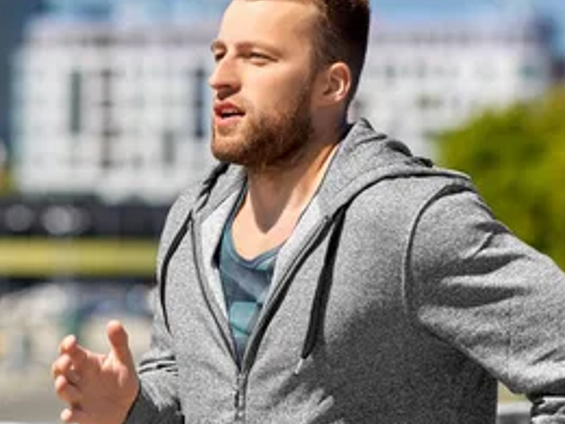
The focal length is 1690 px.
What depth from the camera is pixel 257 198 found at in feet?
9.54

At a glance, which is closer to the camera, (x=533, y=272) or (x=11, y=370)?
(x=533, y=272)

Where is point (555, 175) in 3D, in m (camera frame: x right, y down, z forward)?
(6.80, -0.92, 42.83)

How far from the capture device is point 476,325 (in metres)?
2.68

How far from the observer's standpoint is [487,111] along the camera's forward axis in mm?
53658

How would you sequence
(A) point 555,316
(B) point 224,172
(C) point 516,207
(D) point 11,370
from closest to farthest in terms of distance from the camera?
(A) point 555,316, (B) point 224,172, (C) point 516,207, (D) point 11,370

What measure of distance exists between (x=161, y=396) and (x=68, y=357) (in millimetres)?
227

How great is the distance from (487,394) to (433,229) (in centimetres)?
34

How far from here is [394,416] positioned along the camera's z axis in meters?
2.76

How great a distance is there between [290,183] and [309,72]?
196 millimetres

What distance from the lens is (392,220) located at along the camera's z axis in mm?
2709

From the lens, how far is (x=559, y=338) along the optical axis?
8.65ft

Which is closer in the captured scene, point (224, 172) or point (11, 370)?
point (224, 172)

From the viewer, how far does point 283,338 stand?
8.98 feet

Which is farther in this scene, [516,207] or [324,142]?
[516,207]

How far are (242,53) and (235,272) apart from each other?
371mm

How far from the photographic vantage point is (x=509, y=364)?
8.73 ft

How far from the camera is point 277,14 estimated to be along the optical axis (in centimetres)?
280

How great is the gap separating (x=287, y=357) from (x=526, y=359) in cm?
38

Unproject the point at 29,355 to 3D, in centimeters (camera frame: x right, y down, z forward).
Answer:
(-1125, 638, 7455)

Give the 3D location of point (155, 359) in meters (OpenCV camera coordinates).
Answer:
(-0.24, 0.27, 3.12)

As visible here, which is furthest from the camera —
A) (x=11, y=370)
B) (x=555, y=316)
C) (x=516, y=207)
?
(x=11, y=370)

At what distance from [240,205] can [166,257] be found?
17 centimetres
